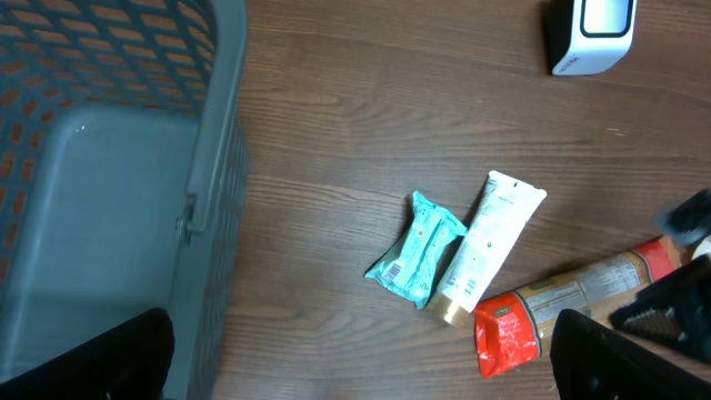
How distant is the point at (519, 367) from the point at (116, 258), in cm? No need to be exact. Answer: 53 cm.
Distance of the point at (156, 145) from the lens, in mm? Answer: 455 mm.
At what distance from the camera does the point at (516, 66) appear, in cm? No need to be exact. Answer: 53 cm.
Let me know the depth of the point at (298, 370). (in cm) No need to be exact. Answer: 44 cm.
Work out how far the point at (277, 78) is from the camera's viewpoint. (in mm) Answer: 488 mm.
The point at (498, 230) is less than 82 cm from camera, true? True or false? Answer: True.
